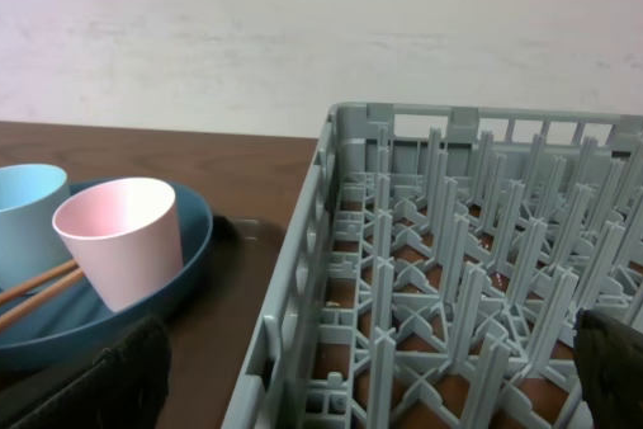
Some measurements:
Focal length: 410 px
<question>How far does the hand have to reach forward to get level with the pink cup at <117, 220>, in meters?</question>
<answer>roughly 0.202 m</answer>
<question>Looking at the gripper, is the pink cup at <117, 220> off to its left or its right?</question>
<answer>left</answer>
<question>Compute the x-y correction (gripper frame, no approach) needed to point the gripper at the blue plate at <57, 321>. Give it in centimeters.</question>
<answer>left by 22.6 cm, then down by 13.6 cm</answer>
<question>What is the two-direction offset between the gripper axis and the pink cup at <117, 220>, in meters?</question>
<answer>left by 0.187 m, then down by 0.072 m</answer>
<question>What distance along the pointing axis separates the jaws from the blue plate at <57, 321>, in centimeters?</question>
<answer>roughly 16.2 cm</answer>
